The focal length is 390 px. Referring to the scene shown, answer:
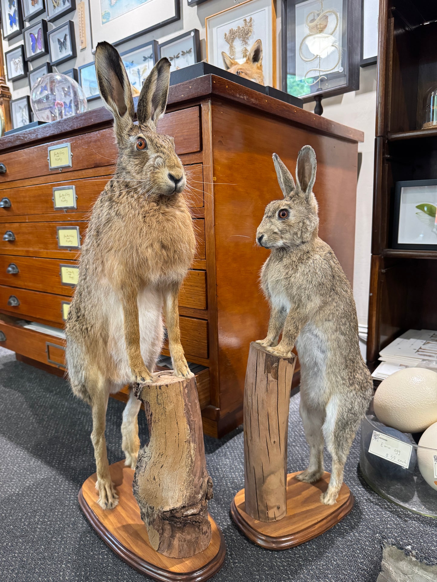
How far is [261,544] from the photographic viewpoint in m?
0.76

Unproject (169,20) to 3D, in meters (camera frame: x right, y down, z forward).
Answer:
(-0.23, -1.26, 1.79)

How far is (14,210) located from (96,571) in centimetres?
125

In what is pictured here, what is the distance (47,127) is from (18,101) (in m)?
2.00

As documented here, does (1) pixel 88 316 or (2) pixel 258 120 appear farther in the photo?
(2) pixel 258 120

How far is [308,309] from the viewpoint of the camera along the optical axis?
0.74m

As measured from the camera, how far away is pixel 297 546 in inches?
30.2

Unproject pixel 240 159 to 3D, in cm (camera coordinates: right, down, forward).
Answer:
(6, -34, 99)

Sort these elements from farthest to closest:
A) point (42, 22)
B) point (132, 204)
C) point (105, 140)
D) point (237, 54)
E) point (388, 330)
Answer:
point (42, 22), point (237, 54), point (388, 330), point (105, 140), point (132, 204)

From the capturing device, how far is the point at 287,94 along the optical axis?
45.9 inches

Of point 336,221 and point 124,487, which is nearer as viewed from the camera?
point 124,487

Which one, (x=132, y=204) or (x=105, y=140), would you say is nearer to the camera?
(x=132, y=204)

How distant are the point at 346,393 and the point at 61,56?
8.55ft

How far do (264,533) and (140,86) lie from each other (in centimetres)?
200

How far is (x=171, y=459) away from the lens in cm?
68

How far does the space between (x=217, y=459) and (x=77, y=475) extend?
14.6 inches

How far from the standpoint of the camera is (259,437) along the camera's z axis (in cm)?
78

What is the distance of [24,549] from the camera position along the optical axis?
30.9 inches

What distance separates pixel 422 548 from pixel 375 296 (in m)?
0.69

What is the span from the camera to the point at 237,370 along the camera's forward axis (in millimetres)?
1089

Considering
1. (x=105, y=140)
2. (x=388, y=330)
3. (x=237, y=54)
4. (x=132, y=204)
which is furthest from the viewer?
(x=237, y=54)

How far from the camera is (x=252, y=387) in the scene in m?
0.77

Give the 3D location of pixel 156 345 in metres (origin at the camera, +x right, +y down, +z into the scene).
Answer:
(-0.13, 0.11, 0.78)
